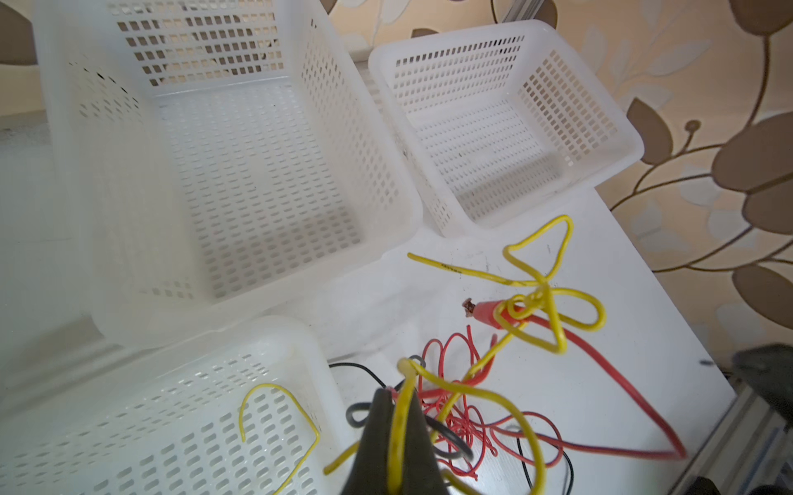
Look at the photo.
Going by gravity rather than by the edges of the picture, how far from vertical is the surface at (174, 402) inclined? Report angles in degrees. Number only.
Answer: 15
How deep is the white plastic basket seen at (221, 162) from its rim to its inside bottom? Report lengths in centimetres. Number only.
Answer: 10
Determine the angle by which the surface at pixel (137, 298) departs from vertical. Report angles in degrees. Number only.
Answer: 17
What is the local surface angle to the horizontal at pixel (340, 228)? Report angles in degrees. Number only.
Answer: 0
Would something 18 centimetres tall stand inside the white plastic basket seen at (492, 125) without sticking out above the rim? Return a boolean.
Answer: false
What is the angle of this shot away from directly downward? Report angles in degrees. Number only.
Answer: 25
